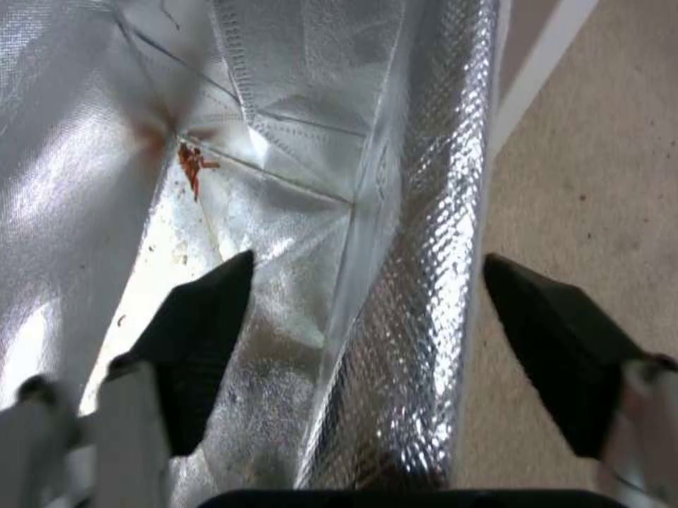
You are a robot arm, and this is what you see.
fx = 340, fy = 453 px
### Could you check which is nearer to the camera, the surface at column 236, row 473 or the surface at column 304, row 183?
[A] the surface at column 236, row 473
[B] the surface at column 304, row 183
A

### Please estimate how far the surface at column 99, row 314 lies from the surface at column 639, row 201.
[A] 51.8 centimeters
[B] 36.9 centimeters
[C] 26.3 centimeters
A

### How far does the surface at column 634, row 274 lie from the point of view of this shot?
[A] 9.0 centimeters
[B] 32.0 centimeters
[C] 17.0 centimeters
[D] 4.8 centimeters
B

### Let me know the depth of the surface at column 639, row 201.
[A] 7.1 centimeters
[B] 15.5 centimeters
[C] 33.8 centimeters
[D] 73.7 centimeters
C

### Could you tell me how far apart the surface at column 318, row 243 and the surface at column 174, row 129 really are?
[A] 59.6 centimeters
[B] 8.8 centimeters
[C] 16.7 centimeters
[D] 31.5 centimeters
C

